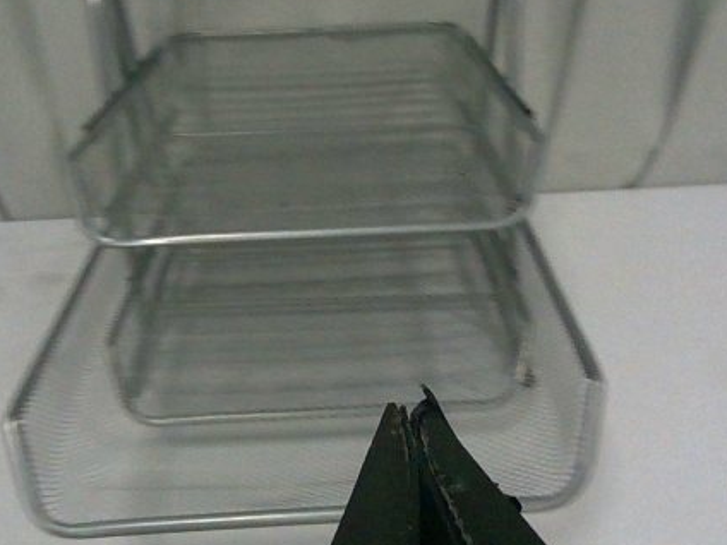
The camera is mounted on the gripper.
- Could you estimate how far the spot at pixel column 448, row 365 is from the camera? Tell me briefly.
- 51.0 cm from the camera.
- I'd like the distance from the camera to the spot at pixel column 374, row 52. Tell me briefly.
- 63.7 cm from the camera.
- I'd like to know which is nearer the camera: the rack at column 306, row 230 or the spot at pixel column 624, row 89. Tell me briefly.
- The rack at column 306, row 230, it seems.
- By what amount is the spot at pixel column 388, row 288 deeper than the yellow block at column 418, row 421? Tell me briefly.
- I can't spot any yellow block.
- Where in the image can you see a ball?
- I can't tell, because I don't see any ball.
